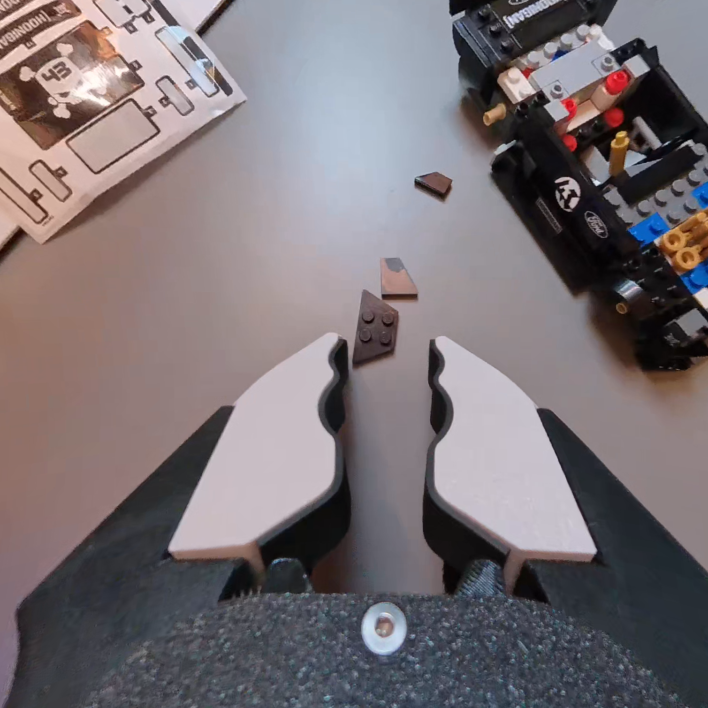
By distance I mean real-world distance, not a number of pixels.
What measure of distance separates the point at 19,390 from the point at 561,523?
19.5cm

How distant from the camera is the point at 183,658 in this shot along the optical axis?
0.154ft

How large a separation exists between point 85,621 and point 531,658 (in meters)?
0.060

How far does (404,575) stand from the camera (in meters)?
0.139

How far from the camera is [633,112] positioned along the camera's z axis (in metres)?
0.155

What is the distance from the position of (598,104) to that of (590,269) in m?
0.069

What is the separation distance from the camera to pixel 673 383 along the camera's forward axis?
5.64 inches

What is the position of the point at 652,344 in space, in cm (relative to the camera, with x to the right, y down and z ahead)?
(11.6, -0.4, 13.4)

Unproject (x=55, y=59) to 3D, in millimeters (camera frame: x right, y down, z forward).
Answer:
(-117, -117, 169)

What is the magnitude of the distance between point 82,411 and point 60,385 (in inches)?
0.54

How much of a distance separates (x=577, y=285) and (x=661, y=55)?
0.124 meters

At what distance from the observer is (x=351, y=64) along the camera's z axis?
0.589 ft

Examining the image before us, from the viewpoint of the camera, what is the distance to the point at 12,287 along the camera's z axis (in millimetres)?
171

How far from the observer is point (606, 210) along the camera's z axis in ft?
0.428

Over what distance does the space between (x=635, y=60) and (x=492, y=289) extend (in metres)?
0.101

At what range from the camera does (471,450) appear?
7.8cm

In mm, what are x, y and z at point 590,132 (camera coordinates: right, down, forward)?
(98, -90, 148)

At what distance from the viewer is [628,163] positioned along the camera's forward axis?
0.500 feet
